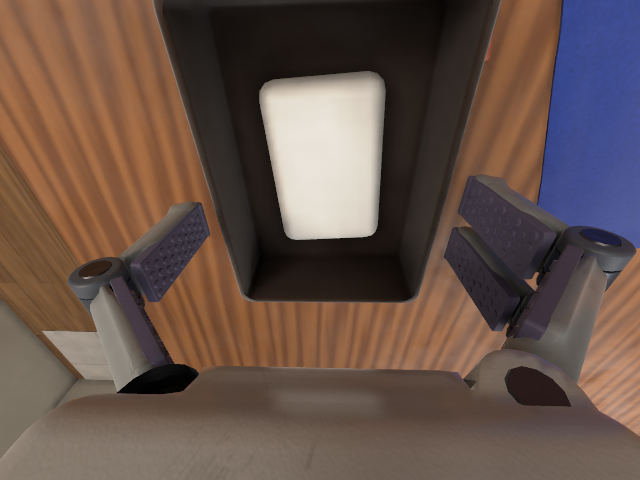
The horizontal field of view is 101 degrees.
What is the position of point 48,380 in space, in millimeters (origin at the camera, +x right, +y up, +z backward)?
(-1634, -846, -1601)

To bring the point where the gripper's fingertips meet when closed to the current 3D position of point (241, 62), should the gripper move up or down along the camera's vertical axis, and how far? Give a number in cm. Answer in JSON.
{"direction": "up", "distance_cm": 7.5}

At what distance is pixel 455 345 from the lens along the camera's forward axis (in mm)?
256

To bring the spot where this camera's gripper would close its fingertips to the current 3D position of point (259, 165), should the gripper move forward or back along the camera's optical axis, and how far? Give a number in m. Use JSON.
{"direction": "forward", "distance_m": 0.028}

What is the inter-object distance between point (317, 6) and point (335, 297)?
146 mm

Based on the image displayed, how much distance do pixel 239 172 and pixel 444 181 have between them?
109 millimetres

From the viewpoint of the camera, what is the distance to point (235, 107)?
5.47 inches

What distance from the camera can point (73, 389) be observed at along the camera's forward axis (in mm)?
1715

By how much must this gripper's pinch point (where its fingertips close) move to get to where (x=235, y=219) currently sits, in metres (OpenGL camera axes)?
(-0.051, 0.001, -0.017)

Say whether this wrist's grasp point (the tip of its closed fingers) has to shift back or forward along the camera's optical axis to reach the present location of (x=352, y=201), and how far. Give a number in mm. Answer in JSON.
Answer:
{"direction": "forward", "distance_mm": 20}

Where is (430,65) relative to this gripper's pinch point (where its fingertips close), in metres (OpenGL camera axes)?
(0.048, 0.072, 0.005)

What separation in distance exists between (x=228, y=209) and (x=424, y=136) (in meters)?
0.11

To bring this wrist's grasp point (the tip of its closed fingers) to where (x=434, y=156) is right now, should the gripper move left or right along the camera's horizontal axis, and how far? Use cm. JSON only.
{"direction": "right", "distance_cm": 5.0}

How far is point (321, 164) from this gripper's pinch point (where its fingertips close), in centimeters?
3.0

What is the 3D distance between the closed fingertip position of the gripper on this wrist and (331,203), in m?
0.02

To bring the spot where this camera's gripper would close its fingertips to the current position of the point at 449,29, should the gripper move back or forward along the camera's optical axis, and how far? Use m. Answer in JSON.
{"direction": "back", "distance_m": 0.021}

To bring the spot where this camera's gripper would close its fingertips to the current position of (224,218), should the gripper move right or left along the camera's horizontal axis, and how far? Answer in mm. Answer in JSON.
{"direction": "left", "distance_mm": 52}

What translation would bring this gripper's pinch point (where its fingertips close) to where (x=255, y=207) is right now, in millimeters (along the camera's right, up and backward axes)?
(-47, 11, -45)

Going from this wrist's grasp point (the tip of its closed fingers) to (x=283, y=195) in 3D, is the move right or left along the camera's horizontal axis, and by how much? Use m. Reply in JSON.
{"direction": "left", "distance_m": 0.025}

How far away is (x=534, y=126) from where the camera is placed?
0.15 m
